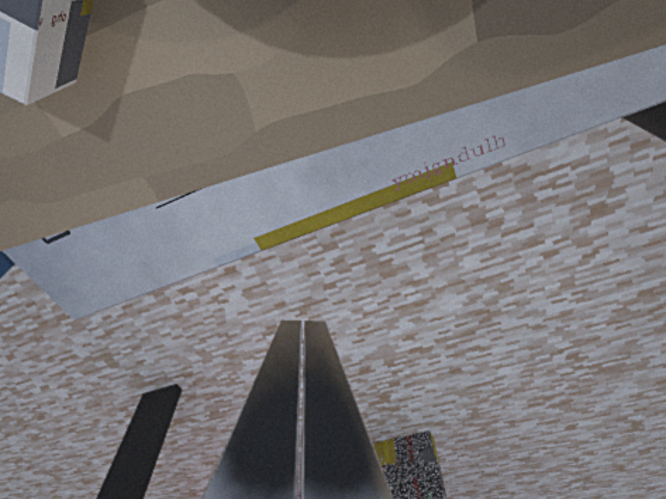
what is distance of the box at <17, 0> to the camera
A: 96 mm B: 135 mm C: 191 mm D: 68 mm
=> B
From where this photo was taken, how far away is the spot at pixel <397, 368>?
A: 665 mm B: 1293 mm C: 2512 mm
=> B
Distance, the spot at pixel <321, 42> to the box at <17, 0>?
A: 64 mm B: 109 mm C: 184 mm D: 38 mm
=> B
